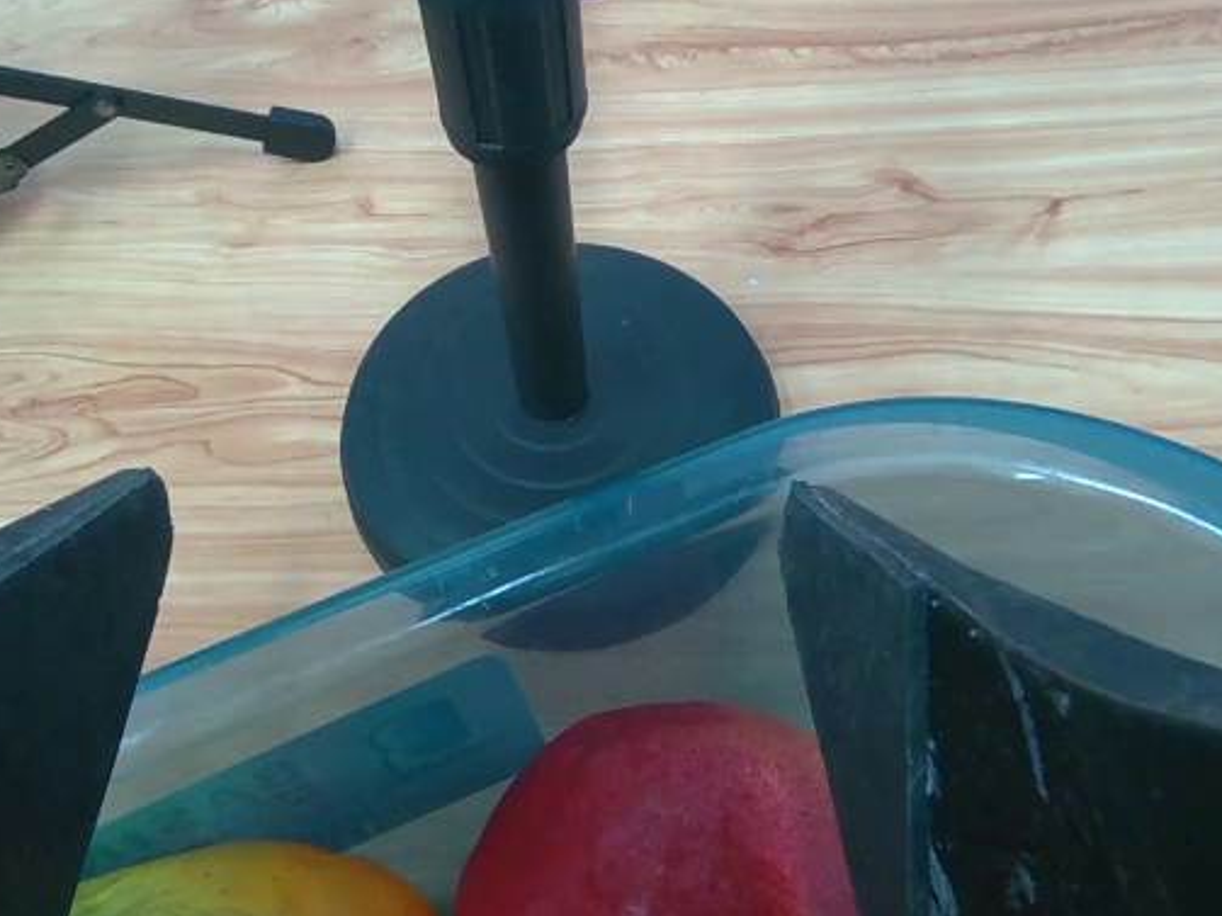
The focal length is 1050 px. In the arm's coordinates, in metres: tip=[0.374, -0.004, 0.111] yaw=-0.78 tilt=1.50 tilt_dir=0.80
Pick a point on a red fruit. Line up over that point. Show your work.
Red fruit: at (657, 851)
Where the gripper would land: (489, 552)
Offset right in the picture: about 0.022 m
Offset up in the picture: about -0.043 m
Picture right, in the arm's axes = (cos(yaw), sin(yaw)) = (cos(-0.78), sin(-0.78)) = (0.711, -0.703)
Picture up, in the arm's axes = (-sin(yaw), cos(yaw)) = (0.703, 0.711)
Move = offset right * picture right + offset up * picture up = 0.022 * (0.711, -0.703) + (-0.043) * (0.703, 0.711) = (-0.015, -0.046) m
Target = tip + move = (0.374, -0.004) + (-0.015, -0.046) = (0.359, -0.050) m
Length of the move = sqrt((-0.015)^2 + (-0.046)^2) = 0.048 m
Lined up already (within 0.02 m)? 0.048 >= 0.02, so no
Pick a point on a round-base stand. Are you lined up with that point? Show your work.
Round-base stand: at (457, 465)
Where the gripper would land: (489, 552)
Offset right in the picture: about -0.017 m
Offset up in the picture: about 0.055 m
Picture right, in the arm's axes = (cos(yaw), sin(yaw)) = (cos(-0.78), sin(-0.78)) = (0.711, -0.703)
Picture up, in the arm's axes = (-sin(yaw), cos(yaw)) = (0.703, 0.711)
Move = offset right * picture right + offset up * picture up = -0.017 * (0.711, -0.703) + 0.055 * (0.703, 0.711) = (0.027, 0.051) m
Target = tip + move = (0.374, -0.004) + (0.027, 0.051) = (0.401, 0.047) m
Length of the move = sqrt(0.027^2 + 0.051^2) = 0.058 m
Lined up (within 0.02 m)? 0.058 >= 0.02, so no
